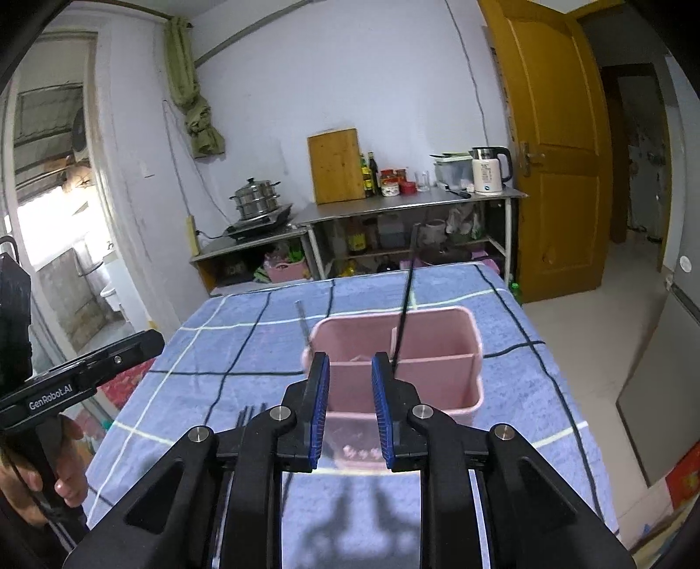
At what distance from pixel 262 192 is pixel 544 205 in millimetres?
1565

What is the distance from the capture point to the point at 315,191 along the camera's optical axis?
157.1 centimetres

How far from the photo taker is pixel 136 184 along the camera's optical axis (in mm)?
956

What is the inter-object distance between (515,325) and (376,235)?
1.291m

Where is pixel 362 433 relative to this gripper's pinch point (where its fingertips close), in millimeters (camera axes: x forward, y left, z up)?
(79, -12, -82)

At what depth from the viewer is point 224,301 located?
683 millimetres

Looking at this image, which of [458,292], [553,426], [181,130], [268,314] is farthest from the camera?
[181,130]

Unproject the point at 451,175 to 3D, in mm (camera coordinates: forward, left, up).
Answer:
(1277, -558, 641)

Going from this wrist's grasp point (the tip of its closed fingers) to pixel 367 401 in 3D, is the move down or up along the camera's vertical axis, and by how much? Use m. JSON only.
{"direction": "down", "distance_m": 0.068}

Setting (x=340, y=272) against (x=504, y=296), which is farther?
(x=340, y=272)

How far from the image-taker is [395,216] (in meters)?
1.518

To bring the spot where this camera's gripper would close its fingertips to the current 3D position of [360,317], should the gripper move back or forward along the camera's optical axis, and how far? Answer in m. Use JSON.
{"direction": "forward", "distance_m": 0.132}

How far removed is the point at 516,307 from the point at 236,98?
188.6 cm

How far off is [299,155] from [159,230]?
939mm

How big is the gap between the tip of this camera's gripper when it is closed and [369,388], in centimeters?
12.3

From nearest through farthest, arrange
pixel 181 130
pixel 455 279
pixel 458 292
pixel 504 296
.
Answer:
pixel 504 296
pixel 458 292
pixel 455 279
pixel 181 130

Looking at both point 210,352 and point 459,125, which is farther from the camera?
point 459,125

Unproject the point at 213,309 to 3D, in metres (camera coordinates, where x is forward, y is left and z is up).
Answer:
(0.661, 0.361, -0.039)

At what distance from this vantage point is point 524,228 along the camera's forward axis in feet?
4.006

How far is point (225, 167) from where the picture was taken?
61.10 inches

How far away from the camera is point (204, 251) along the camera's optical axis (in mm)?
1387

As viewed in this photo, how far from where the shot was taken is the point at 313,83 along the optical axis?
126.1cm

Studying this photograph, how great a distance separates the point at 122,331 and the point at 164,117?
2.324 metres

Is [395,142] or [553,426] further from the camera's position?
[395,142]

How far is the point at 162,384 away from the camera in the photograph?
0.421 m

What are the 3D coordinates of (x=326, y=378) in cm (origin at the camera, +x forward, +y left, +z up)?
(10.3, 0.9, -3.3)

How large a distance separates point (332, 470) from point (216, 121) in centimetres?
196.9
